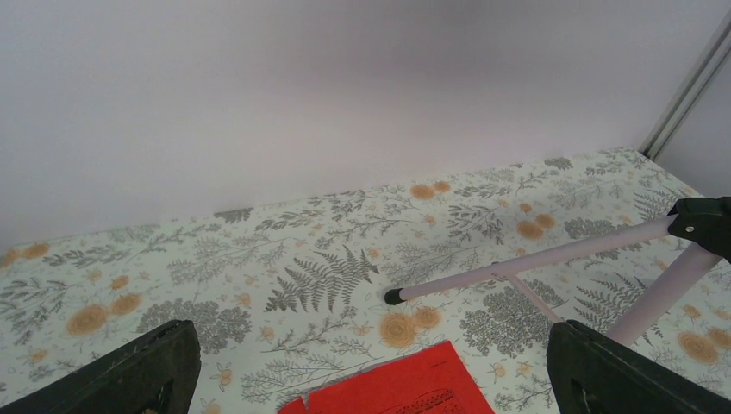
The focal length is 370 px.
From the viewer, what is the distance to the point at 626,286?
510 millimetres

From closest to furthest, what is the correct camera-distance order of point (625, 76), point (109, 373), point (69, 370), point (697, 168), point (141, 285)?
1. point (109, 373)
2. point (69, 370)
3. point (141, 285)
4. point (625, 76)
5. point (697, 168)

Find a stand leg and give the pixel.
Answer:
(534, 263)

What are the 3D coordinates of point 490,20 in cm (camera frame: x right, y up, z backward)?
(16.6, 25.0, -50.0)

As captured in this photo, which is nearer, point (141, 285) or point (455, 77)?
point (141, 285)

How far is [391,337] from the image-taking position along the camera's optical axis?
438 mm

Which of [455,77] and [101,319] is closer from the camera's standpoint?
[101,319]

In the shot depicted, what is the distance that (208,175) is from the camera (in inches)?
20.81

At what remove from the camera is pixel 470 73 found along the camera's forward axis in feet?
1.798

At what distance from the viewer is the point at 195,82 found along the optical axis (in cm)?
44.0

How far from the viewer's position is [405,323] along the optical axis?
1.486 ft

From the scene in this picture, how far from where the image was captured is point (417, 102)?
21.81 inches

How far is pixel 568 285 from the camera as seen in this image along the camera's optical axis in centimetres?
50.7

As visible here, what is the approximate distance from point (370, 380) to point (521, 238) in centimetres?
32.1

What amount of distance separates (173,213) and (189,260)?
91 millimetres

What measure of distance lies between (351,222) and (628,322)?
36.7 centimetres

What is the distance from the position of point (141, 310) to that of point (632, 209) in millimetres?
761

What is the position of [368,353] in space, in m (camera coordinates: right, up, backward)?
(0.002, -0.167, -0.422)
